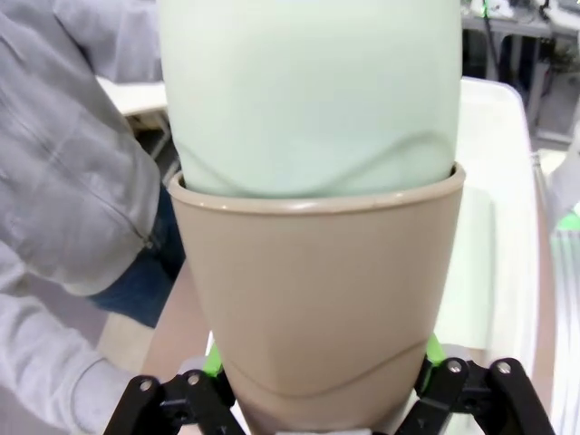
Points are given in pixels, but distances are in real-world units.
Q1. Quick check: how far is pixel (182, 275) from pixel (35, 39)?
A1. 460 millimeters

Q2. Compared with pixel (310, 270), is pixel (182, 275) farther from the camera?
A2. yep

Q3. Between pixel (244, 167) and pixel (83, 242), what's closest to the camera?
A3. pixel (244, 167)

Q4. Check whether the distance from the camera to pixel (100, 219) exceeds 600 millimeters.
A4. nope

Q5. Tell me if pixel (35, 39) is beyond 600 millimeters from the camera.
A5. nope

